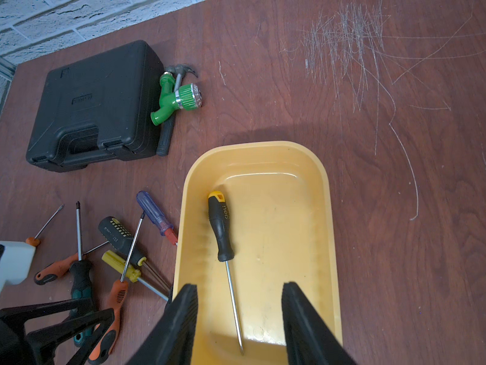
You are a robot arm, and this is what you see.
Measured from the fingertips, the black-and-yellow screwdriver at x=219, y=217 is 179 mm away.
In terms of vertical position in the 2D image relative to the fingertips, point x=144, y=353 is further down.
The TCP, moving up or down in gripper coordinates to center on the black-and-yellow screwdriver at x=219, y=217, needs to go 75 mm down.
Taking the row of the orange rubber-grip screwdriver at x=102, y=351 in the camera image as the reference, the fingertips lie above it.
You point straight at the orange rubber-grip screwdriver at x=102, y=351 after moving 195 mm to the left and 241 mm down.
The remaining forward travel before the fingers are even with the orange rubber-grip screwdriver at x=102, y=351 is 91 mm.
